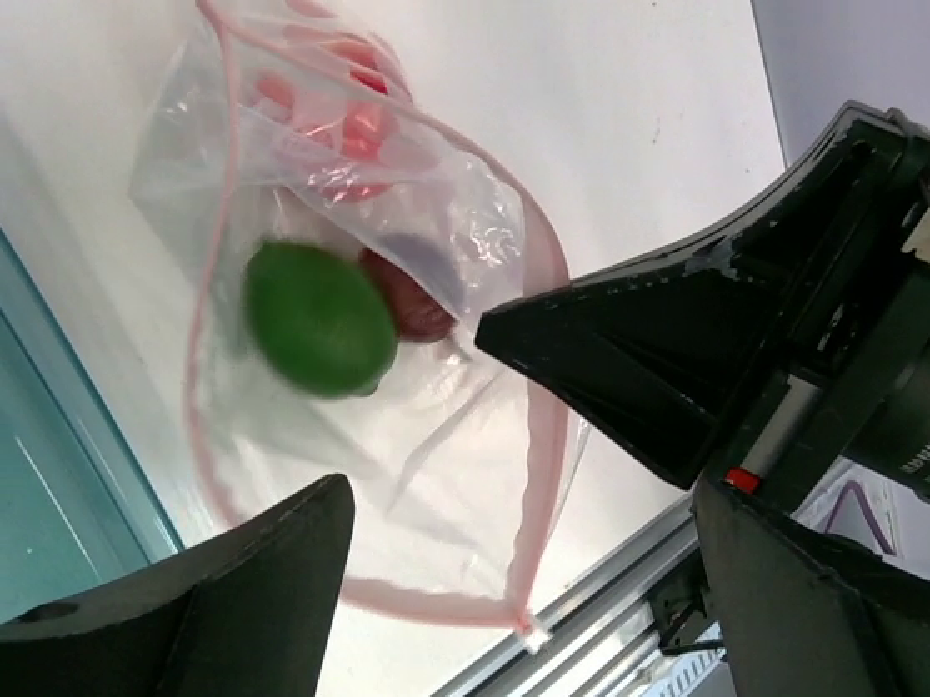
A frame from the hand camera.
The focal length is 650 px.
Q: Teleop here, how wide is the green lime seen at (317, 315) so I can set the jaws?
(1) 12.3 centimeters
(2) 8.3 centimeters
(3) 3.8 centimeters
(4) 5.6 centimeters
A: (2) 8.3 centimeters
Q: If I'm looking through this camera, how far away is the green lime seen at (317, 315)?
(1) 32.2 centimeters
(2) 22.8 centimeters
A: (1) 32.2 centimeters
